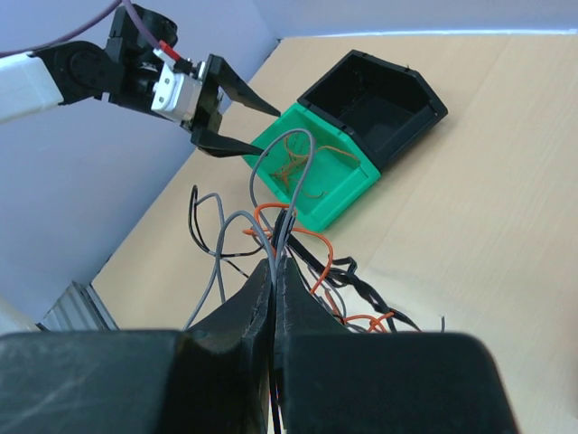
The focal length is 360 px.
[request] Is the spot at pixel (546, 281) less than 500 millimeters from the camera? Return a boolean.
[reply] True
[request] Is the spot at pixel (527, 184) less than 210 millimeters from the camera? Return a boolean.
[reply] False
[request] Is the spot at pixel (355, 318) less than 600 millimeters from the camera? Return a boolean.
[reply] True
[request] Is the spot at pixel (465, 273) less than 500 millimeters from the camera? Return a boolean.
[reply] True
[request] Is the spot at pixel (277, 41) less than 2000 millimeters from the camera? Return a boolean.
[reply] True
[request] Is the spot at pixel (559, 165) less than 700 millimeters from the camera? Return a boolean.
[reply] True
